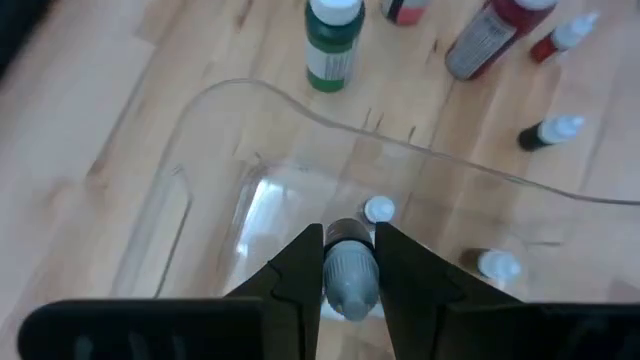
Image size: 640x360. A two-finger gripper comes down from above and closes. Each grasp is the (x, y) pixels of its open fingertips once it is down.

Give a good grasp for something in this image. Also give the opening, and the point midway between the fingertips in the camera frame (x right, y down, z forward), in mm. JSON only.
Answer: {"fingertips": [[515, 129], [563, 143]], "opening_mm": 37, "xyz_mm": [162, -35, 240]}

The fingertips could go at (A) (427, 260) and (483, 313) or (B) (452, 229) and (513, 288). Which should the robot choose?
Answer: B

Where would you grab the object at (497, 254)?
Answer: [[476, 289], [484, 232]]

